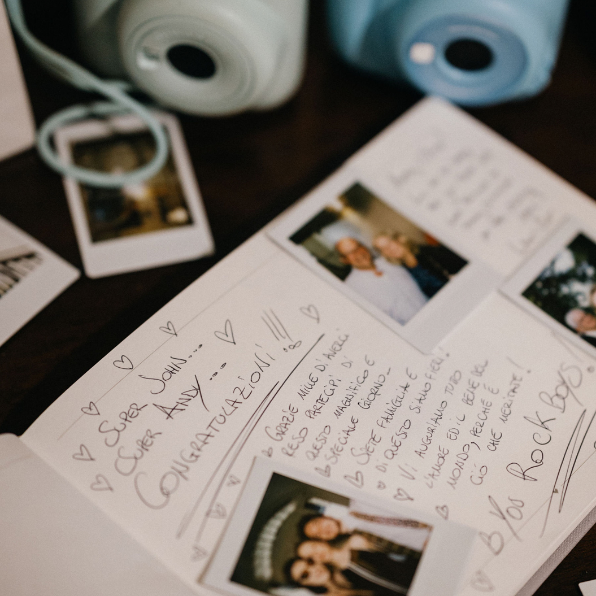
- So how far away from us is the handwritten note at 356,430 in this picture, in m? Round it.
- 0.37 m.
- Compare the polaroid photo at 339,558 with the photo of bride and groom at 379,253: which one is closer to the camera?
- The polaroid photo.
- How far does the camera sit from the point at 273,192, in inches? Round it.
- 17 in.
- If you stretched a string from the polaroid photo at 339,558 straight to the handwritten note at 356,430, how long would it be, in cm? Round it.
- 5 cm.
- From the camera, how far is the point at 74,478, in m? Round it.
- 0.35 m.
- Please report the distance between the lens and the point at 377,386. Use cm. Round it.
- 38 cm.
